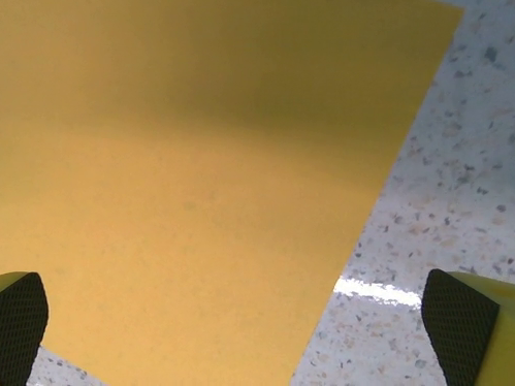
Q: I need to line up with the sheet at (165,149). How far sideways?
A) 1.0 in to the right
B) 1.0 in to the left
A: B
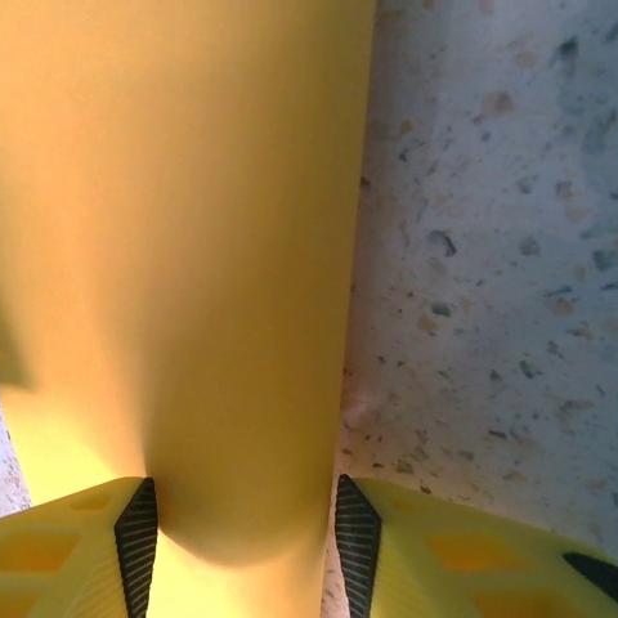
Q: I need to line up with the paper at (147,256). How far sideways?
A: 0.6 in to the left.
